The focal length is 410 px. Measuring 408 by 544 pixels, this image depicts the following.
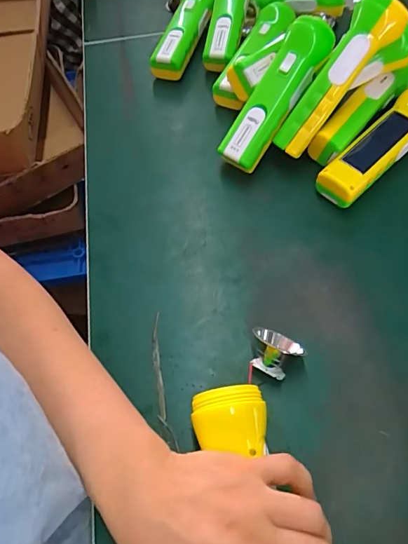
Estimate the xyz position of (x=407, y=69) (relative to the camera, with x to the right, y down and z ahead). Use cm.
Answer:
(22.6, -22.6, 44.3)

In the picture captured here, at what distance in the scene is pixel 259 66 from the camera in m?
0.434

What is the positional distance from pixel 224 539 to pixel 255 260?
0.745 ft

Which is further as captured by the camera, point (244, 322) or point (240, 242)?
point (240, 242)

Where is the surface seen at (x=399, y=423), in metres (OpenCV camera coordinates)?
(0.146, 0.113, 0.319)

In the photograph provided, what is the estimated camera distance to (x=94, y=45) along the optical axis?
22.37 inches

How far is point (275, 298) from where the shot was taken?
1.224 feet

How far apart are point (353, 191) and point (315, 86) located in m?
0.111

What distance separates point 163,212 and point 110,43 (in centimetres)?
31.2

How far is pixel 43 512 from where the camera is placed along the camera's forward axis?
200mm

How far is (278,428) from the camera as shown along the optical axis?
0.324 meters

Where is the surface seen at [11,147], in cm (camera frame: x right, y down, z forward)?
(-22.8, -14.8, 47.9)

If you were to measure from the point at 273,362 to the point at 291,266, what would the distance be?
10.3cm

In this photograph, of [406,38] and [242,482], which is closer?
[242,482]

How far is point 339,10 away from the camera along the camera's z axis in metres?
0.541

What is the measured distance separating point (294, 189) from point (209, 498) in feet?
0.979

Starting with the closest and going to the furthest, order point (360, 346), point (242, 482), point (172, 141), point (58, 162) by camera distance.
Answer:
point (242, 482) < point (360, 346) < point (172, 141) < point (58, 162)

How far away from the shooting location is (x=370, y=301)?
0.363 metres

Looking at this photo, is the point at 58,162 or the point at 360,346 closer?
the point at 360,346

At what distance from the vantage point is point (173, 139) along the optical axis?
0.476 meters

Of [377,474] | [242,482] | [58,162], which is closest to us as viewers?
[242,482]

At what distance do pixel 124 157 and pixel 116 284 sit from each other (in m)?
0.173

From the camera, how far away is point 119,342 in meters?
0.357
